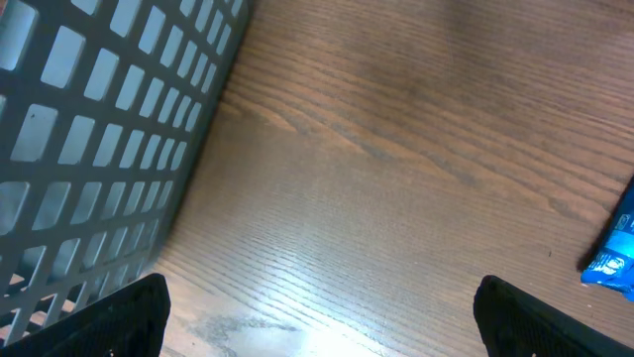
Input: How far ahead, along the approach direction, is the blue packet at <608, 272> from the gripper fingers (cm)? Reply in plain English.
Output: The fingertips would come level with the blue packet at <608, 272> after a forward move of 13.5 cm.
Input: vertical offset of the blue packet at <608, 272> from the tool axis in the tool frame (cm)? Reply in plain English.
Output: The up/down move of the end effector in its own frame that lines it up with the blue packet at <608, 272> is 11.4 cm down.
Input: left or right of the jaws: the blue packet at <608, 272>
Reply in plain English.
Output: With the gripper as reference, the blue packet at <608, 272> sits to the right.
